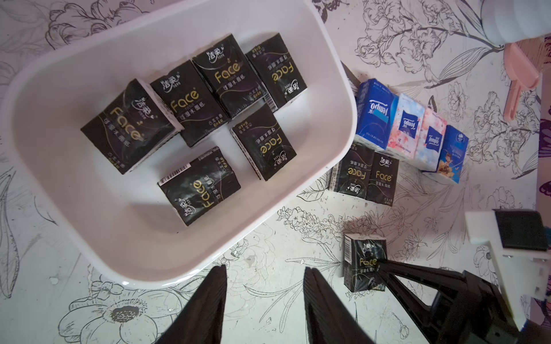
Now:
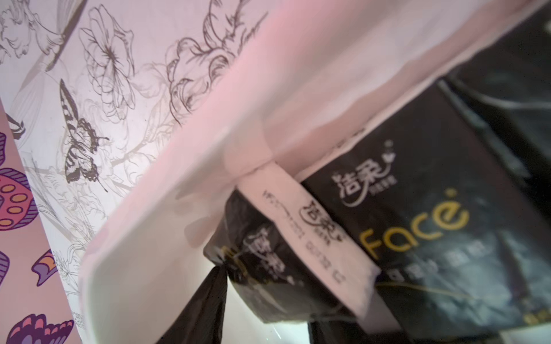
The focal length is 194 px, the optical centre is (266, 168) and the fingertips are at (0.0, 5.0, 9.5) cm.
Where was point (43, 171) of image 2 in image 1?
out of view
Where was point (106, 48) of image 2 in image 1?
out of view
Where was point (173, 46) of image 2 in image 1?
[61, 3]
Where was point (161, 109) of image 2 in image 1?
[34, 33]
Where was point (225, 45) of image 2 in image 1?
[106, 20]
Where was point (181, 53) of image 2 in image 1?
[68, 9]
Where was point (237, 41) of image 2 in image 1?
[115, 22]
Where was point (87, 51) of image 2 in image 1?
out of view
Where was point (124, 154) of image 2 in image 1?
out of view
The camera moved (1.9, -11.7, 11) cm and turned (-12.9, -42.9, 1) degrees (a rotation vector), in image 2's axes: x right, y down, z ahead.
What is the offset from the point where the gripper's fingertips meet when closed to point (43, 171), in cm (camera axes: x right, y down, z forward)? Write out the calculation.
Same point in image 1: out of view, so can't triangulate
Depth ≈ 20.4 cm
Right of the camera ≈ -23.6 cm
Down from the camera ≈ 0.3 cm
From the fingertips = (right, down, depth) − fingertips = (-23.6, 0.3, 20.4) − (0.0, 5.0, 9.5) = (-23.6, -4.7, 10.9) cm
If I closed now, would that point be between the fingertips? no
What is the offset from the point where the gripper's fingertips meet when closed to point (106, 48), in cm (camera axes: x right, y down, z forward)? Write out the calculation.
Same point in image 1: out of view, so can't triangulate
Depth ≈ 12.3 cm
Right of the camera ≈ -10.2 cm
Down from the camera ≈ -7.2 cm
From the fingertips = (right, down, depth) − fingertips = (-10.2, -7.2, 12.3) − (0.0, 5.0, 9.5) = (-10.2, -12.2, 2.8) cm
If I closed now, would that point be between the fingertips? no
